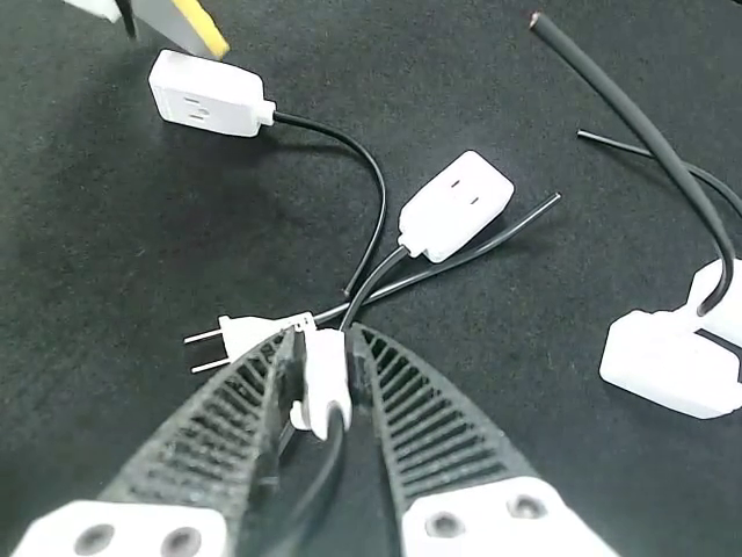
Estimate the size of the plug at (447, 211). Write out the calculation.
Physical size ≈ 5.5 cm
Opposite edges: (407, 248), (496, 169)
Size in the image = sqrt((496 - 407)^2 + (248 - 169)^2) = 119 px
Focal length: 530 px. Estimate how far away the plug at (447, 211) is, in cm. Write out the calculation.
Depth = focal length * physical size / size in the image = 530 * 5.5 / 119 = 24.5 cm
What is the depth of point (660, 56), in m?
0.310
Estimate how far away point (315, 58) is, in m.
0.288
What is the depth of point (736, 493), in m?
0.213
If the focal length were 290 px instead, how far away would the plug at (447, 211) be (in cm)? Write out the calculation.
Depth = focal length * physical size / size in the image = 290 * 5.5 / 119 = 13.4 cm
